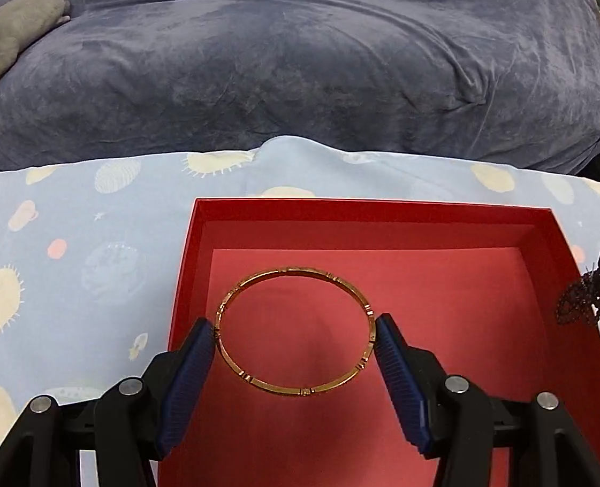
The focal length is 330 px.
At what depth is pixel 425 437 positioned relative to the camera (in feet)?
0.206

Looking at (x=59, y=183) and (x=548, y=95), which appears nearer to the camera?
(x=59, y=183)

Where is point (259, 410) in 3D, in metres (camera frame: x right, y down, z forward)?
(-0.021, 0.089, 0.158)

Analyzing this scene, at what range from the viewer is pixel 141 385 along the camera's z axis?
72 millimetres

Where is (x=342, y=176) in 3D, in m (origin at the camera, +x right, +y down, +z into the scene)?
(0.033, -0.052, 0.250)

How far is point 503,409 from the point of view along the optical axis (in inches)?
2.59

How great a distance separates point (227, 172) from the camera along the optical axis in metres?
0.249

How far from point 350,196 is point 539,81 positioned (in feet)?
2.475

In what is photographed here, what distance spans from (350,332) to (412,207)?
3.20 inches

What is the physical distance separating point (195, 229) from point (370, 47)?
0.579 meters

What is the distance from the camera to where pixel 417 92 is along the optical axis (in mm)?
612

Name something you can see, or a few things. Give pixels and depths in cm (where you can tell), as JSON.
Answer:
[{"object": "red box", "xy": [555, 262], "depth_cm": 18.0}, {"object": "gold bangle", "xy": [294, 330]}]

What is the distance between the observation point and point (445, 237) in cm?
20.7

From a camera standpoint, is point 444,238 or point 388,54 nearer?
point 444,238

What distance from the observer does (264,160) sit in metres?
0.259

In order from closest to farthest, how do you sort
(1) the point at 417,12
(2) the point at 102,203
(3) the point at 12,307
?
(3) the point at 12,307
(2) the point at 102,203
(1) the point at 417,12

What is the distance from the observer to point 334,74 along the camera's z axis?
1.904 ft
